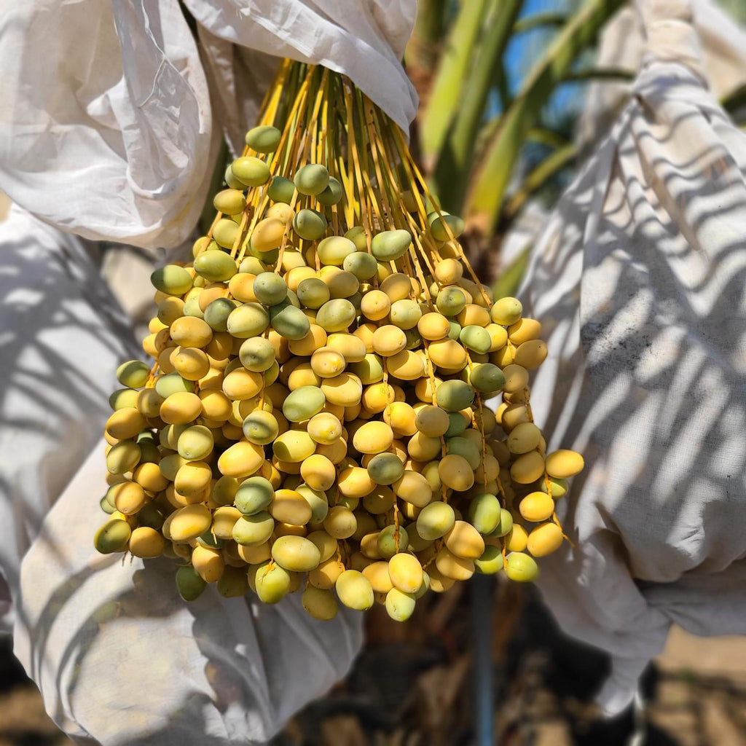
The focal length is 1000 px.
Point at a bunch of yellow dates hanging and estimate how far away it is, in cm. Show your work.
Position in the image: (330, 385)
Edge pixels: (300, 65), (348, 606)
Span in the image = √((348 − 300)² + (606 − 65)²) = 543 px
True span ≈ 42.0 cm
Distance = focal length × true span / span in the image = 1000 × 42.0 / 543 = 77.3 cm
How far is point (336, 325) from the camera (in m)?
0.75
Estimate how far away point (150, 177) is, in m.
0.86
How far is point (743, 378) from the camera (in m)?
0.83
